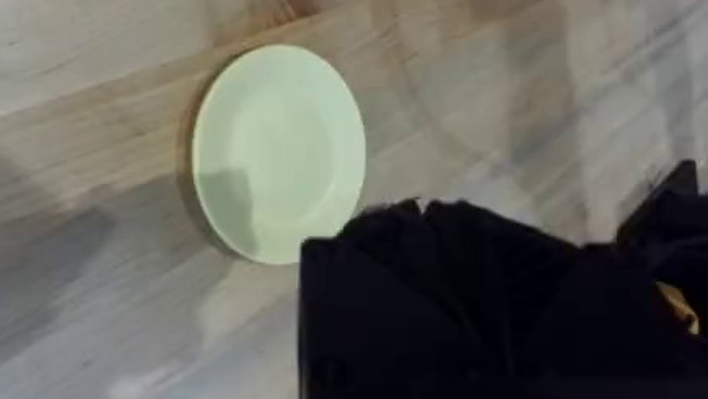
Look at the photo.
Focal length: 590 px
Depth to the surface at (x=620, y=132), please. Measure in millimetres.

Approximately 620 mm.

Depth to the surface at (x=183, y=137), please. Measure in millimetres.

Approximately 275 mm.

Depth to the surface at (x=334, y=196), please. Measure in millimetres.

Approximately 341 mm.

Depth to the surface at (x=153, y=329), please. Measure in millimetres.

Approximately 272 mm.

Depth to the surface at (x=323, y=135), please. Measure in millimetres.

Approximately 334 mm.

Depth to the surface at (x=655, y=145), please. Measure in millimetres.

Approximately 682 mm.

